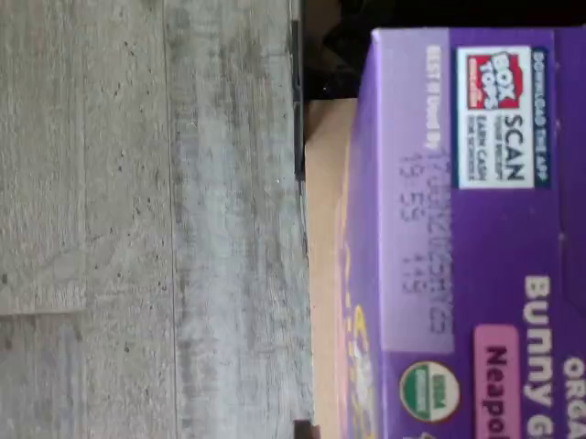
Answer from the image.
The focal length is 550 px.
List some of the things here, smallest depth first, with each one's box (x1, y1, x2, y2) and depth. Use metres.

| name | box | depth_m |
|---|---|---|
| purple cracker box | [337, 28, 586, 439] | 0.094 |
| brown cardboard box | [306, 100, 355, 439] | 0.300 |

